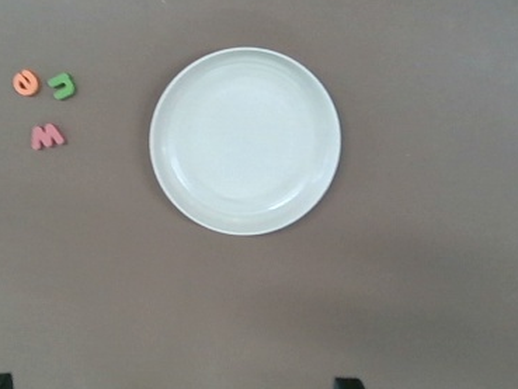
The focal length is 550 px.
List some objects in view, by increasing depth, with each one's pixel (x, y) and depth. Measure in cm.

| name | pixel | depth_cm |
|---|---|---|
| colorful plastic letter | [25, 83] | 58.5 |
| white plate | [244, 141] | 58.7 |
| colorful plastic letter | [63, 84] | 58.8 |
| colorful plastic letter | [48, 135] | 60.0 |

